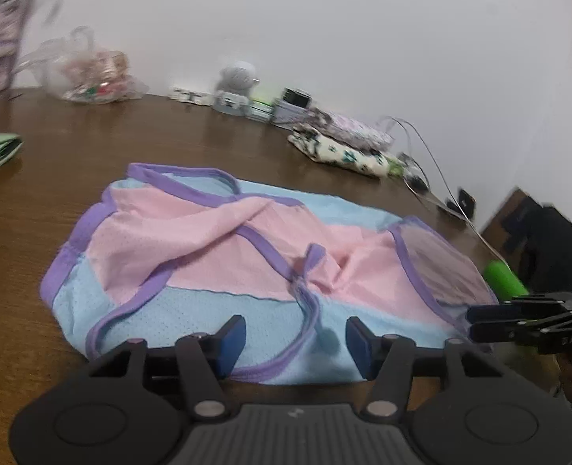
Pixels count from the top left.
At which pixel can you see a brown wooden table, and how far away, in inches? (80, 158), 10.1 inches
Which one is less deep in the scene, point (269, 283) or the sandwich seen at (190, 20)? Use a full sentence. This photo doesn't show any sandwich.
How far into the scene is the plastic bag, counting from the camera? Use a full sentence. Along the camera's viewing axis, the plastic bag is 15.9 inches out.
